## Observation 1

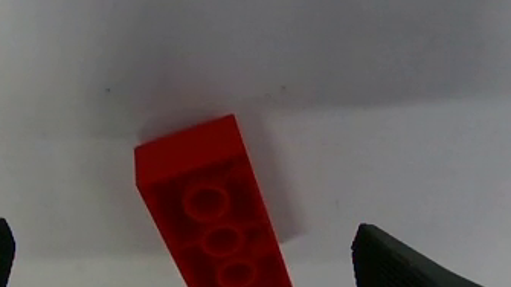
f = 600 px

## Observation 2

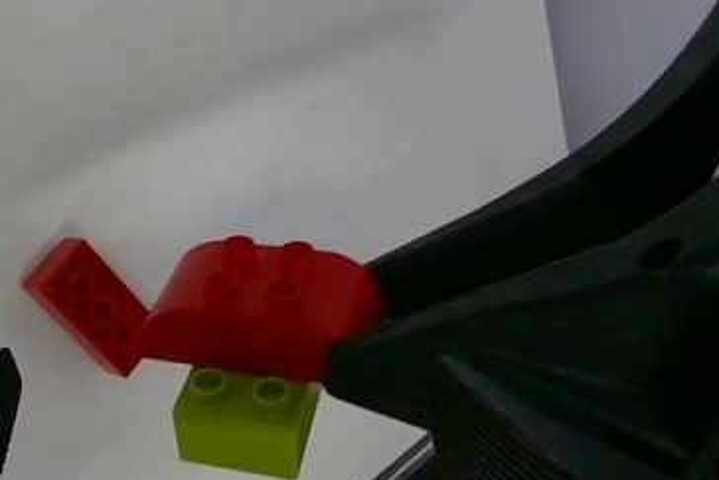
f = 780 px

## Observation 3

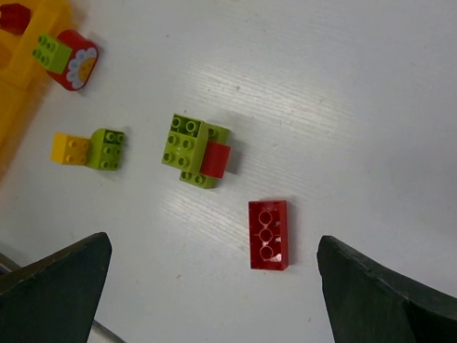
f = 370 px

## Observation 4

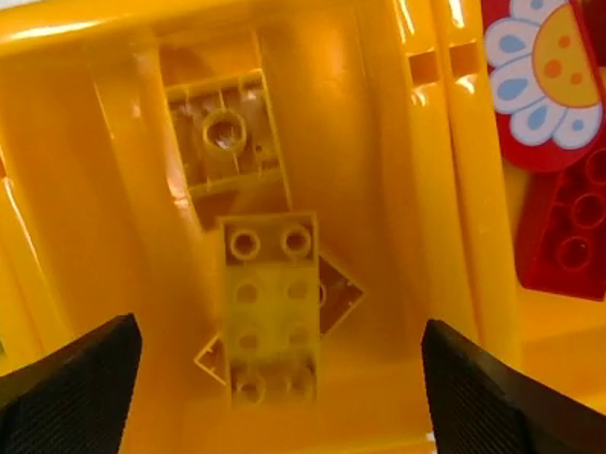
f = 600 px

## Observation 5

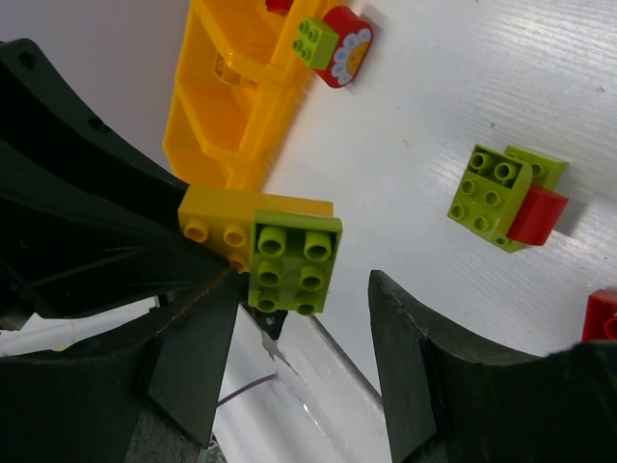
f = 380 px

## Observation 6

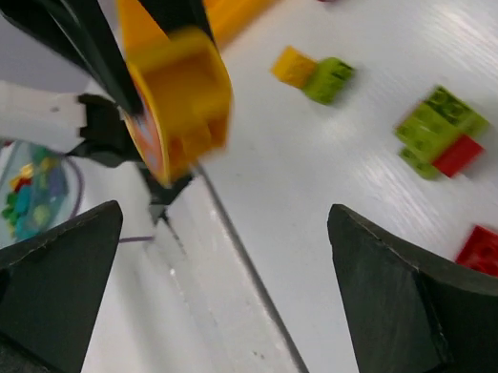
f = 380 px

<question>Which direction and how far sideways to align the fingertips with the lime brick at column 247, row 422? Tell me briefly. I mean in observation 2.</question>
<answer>Looks like 0.5cm to the right.</answer>
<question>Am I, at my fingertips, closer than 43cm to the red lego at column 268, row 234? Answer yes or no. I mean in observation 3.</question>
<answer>Yes.</answer>
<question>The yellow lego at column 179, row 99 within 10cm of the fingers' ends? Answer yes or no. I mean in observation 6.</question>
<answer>Yes.</answer>
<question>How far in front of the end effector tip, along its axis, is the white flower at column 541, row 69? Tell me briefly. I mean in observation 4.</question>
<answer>Around 8.2cm forward.</answer>
